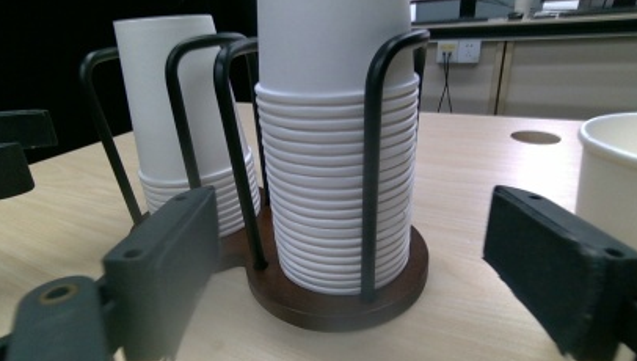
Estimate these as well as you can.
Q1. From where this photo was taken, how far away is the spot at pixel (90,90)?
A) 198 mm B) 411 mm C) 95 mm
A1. A

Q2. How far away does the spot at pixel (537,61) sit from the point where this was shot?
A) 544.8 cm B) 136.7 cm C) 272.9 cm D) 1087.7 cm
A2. B

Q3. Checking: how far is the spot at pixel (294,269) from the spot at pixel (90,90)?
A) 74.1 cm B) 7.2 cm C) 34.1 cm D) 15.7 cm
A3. D

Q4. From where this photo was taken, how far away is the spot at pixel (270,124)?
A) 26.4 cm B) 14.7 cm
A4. B

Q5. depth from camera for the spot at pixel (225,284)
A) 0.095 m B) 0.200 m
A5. B

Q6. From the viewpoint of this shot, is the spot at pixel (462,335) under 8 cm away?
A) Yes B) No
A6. B

